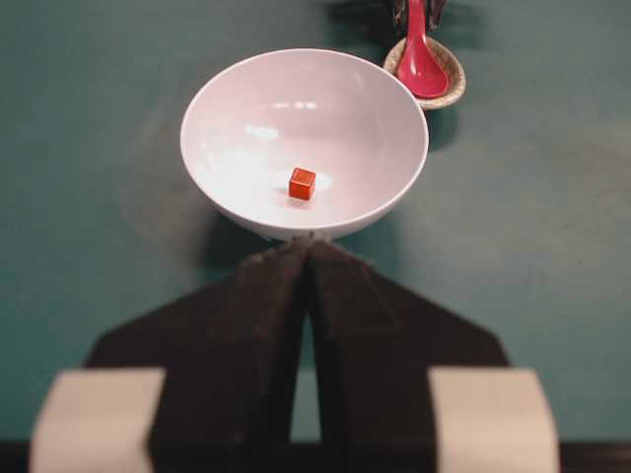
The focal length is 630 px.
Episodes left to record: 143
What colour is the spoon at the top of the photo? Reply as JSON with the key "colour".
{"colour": "red"}
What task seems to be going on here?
The gripper seems to be picking up a small cube from a bowl or dropping it into one.
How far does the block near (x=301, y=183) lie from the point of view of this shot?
Roughly 409 mm from the viewpoint.
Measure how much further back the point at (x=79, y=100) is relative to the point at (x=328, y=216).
About 78 mm.
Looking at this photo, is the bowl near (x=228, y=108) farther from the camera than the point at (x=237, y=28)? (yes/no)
no
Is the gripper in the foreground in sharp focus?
No, the gripper in the foreground is blurry.
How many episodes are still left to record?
There are 143 episodes left to record.
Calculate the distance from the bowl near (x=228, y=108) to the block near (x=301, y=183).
approx 71 mm
